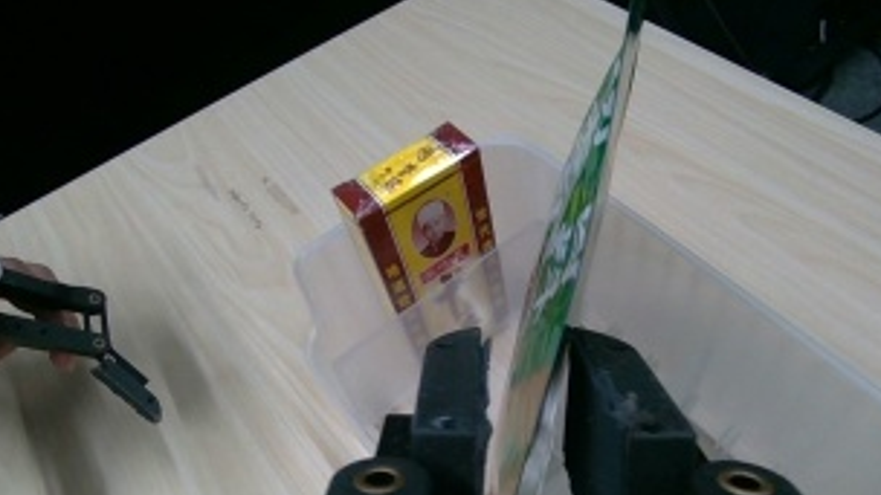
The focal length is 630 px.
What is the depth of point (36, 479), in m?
0.35
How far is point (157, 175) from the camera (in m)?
0.48
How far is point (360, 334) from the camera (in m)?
0.33
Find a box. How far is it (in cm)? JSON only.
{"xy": [415, 204], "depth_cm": 25.2}
